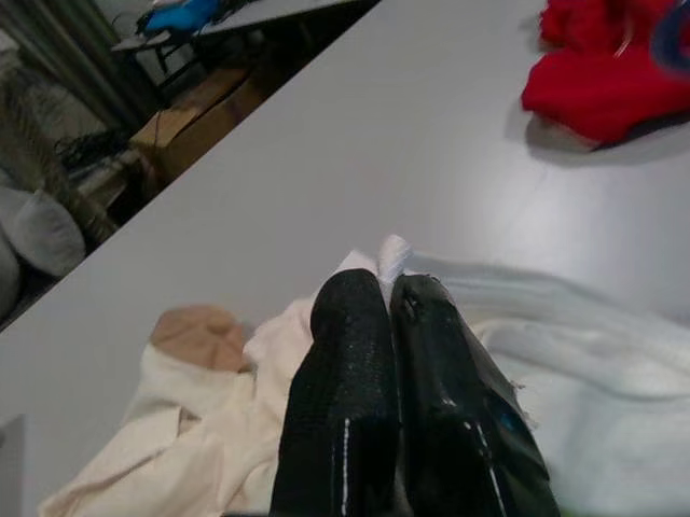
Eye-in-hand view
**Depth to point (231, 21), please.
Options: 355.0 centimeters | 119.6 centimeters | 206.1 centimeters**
119.6 centimeters

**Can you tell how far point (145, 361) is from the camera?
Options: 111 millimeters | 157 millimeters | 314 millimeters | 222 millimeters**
314 millimeters

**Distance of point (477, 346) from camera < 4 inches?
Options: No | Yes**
Yes

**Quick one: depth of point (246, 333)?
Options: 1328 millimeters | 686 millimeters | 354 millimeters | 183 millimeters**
354 millimeters

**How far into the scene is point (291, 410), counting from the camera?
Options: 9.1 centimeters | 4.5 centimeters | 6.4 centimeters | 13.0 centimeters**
6.4 centimeters

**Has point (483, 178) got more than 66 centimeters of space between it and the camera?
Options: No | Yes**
No

